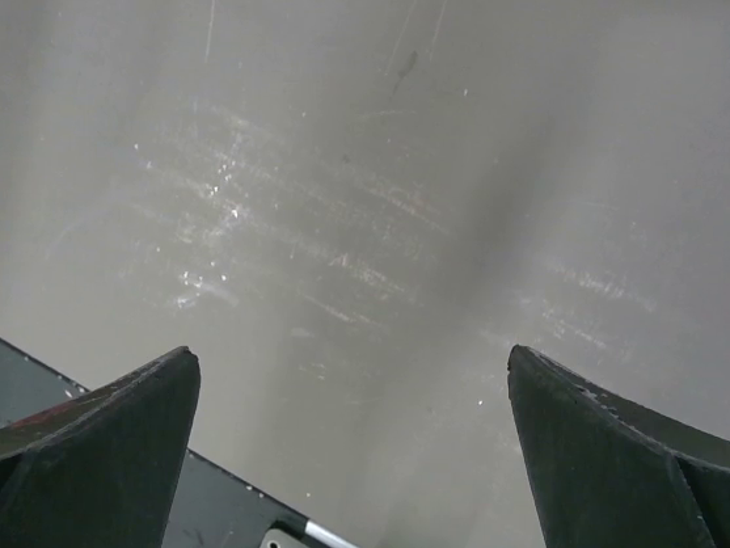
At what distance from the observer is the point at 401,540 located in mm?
341

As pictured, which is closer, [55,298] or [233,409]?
[233,409]

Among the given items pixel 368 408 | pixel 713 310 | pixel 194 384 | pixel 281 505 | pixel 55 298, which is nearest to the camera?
pixel 194 384

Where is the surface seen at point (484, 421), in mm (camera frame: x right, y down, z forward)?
(75, 92, 318)

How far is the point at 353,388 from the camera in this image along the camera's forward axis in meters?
0.34

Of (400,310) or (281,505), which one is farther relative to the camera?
(281,505)

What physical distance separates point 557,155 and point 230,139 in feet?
0.68

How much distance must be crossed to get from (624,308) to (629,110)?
109 mm

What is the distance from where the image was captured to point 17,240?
0.40 meters

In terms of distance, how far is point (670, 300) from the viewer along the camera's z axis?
0.928 ft

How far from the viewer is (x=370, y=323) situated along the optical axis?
0.33 meters

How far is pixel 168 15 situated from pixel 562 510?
0.37 m

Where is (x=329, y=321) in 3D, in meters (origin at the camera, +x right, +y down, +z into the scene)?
(-0.023, 0.031, 0.337)

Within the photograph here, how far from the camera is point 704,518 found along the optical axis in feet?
0.21

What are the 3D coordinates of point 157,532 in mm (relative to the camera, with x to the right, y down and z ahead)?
(-48, 60, 117)

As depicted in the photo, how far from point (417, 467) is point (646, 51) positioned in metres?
0.28

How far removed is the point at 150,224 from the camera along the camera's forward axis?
365mm

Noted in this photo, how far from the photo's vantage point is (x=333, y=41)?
31.7cm

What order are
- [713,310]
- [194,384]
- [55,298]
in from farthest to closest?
1. [55,298]
2. [713,310]
3. [194,384]

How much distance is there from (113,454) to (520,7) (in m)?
0.30

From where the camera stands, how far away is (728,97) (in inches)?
10.46

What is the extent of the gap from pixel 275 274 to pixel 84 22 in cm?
22.4

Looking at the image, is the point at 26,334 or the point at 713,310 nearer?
the point at 713,310
